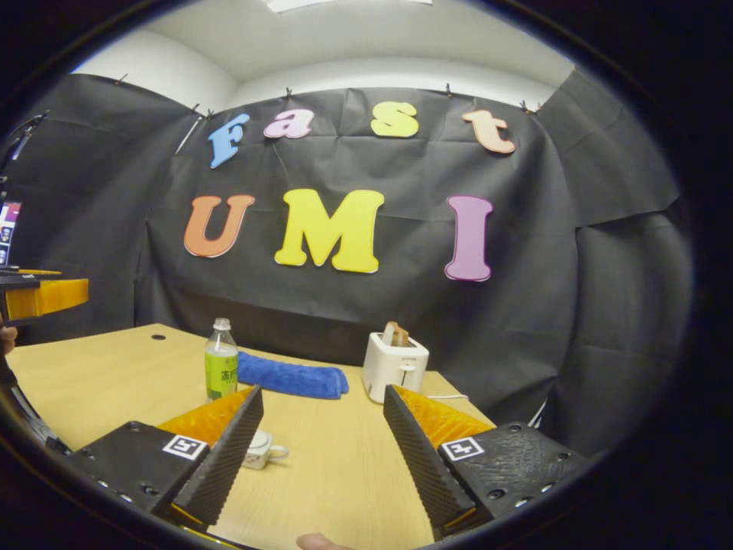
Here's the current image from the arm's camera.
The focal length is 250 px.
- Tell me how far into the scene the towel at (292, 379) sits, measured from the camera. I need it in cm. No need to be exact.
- 57 cm
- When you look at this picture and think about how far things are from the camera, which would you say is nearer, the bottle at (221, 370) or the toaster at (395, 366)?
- the bottle
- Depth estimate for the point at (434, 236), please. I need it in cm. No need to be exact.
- 74 cm
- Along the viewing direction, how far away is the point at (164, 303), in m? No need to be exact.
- 0.79 m
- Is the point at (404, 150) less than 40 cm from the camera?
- no
